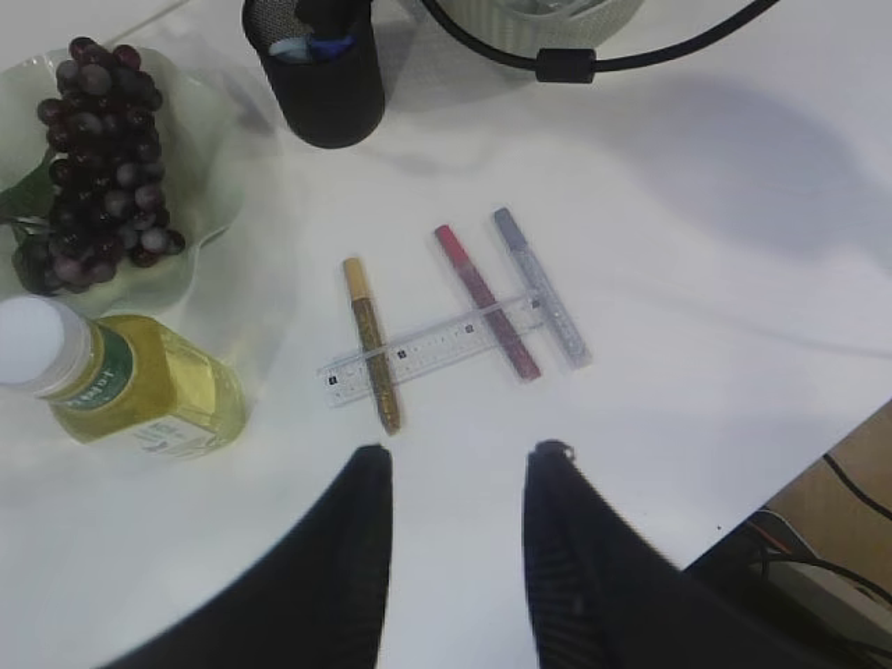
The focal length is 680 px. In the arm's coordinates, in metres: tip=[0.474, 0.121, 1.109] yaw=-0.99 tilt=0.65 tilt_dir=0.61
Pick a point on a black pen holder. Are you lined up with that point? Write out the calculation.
Black pen holder: at (332, 98)
Where the gripper would land, going straight down: (462, 503)
Error right in the image ~ -0.090 m
Error up in the image ~ 0.264 m
Image right, in the arm's axes = (cos(yaw), sin(yaw)) = (cos(-0.99), sin(-0.99)) = (0.549, -0.836)
Image up, in the arm's axes = (-sin(yaw), cos(yaw)) = (0.836, 0.549)
Move = error right * image right + error up * image up = -0.090 * (0.549, -0.836) + 0.264 * (0.836, 0.549) = (0.171, 0.220) m
Target = tip + move = (0.474, 0.121) + (0.171, 0.220) = (0.645, 0.341) m
Distance to move = sqrt(0.171**2 + 0.220**2) = 0.279 m
Lined up (within 0.02 m)? 0.279 >= 0.02, so no
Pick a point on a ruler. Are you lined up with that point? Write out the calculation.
Ruler: at (443, 344)
Where the gripper would land, going straight down: (462, 503)
Error right in the image ~ -0.014 m
Error up in the image ~ 0.107 m
Image right, in the arm's axes = (cos(yaw), sin(yaw)) = (cos(-0.99), sin(-0.99)) = (0.549, -0.836)
Image up, in the arm's axes = (-sin(yaw), cos(yaw)) = (0.836, 0.549)
Move = error right * image right + error up * image up = -0.014 * (0.549, -0.836) + 0.107 * (0.836, 0.549) = (0.082, 0.070) m
Target = tip + move = (0.474, 0.121) + (0.082, 0.070) = (0.556, 0.191) m
Distance to move = sqrt(0.082**2 + 0.070**2) = 0.108 m
Lined up (within 0.02 m)? 0.108 >= 0.02, so no
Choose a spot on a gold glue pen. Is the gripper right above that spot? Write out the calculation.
Gold glue pen: at (364, 310)
Where the gripper would land, going straight down: (462, 503)
Error right in the image ~ -0.069 m
Error up in the image ~ 0.129 m
Image right, in the arm's axes = (cos(yaw), sin(yaw)) = (cos(-0.99), sin(-0.99)) = (0.549, -0.836)
Image up, in the arm's axes = (-sin(yaw), cos(yaw)) = (0.836, 0.549)
Move = error right * image right + error up * image up = -0.069 * (0.549, -0.836) + 0.129 * (0.836, 0.549) = (0.070, 0.129) m
Target = tip + move = (0.474, 0.121) + (0.070, 0.129) = (0.544, 0.250) m
Distance to move = sqrt(0.070**2 + 0.129**2) = 0.147 m
Lined up (within 0.02 m)? 0.147 >= 0.02, so no
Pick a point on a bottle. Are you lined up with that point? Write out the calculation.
Bottle: at (126, 383)
Where the gripper would land, going straight down: (462, 503)
Error right in the image ~ -0.160 m
Error up in the image ~ 0.052 m
Image right, in the arm's axes = (cos(yaw), sin(yaw)) = (cos(-0.99), sin(-0.99)) = (0.549, -0.836)
Image up, in the arm's axes = (-sin(yaw), cos(yaw)) = (0.836, 0.549)
Move = error right * image right + error up * image up = -0.160 * (0.549, -0.836) + 0.052 * (0.836, 0.549) = (-0.044, 0.162) m
Target = tip + move = (0.474, 0.121) + (-0.044, 0.162) = (0.430, 0.283) m
Distance to move = sqrt((-0.044)**2 + 0.162**2) = 0.168 m
Lined up (within 0.02 m)? 0.168 >= 0.02, so no
